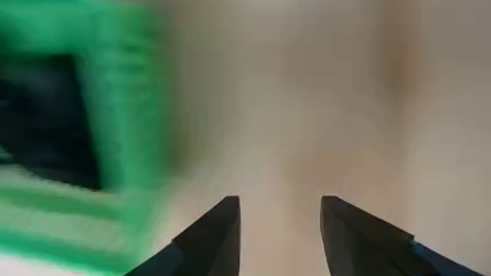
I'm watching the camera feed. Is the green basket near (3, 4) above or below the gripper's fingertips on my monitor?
In the photo, the green basket near (3, 4) is above the gripper's fingertips.

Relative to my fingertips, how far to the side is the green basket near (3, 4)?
Something like 0.11 m to the left.

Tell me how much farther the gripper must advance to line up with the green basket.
It's 0.07 m.

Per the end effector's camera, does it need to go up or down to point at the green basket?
Up, in the image.

